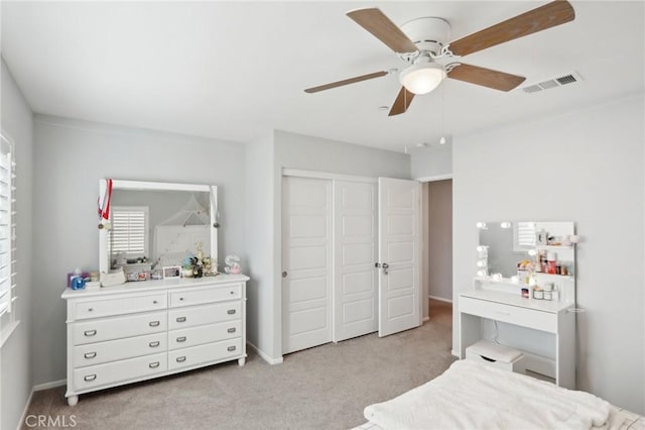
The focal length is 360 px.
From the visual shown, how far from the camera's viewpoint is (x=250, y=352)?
4.13 m

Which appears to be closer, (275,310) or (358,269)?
(275,310)

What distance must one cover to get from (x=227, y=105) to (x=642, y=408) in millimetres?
4075

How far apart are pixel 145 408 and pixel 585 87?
13.8 ft

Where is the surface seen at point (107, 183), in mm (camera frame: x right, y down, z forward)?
(-2123, -313, 3531)

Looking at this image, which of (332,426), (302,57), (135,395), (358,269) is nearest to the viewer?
(302,57)

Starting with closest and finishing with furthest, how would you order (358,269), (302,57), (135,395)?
(302,57) < (135,395) < (358,269)

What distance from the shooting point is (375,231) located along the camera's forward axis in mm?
4773

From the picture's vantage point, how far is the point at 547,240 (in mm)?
3281

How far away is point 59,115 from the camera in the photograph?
335cm

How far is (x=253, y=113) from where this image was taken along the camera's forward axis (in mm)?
3254

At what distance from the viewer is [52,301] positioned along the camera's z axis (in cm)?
334

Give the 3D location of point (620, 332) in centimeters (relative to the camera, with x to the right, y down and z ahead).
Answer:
(239, 94, 288)

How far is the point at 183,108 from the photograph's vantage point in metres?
3.13

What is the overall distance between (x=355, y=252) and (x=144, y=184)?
254cm

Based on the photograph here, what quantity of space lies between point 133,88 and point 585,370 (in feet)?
14.2

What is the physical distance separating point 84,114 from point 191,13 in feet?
7.35

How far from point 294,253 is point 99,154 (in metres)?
2.24

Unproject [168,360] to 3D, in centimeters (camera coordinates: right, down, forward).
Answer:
(-145, 138, 338)

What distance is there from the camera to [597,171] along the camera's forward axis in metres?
3.02

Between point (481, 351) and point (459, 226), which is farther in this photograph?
point (459, 226)

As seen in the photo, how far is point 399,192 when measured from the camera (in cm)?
483

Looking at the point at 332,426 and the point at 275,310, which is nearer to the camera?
the point at 332,426
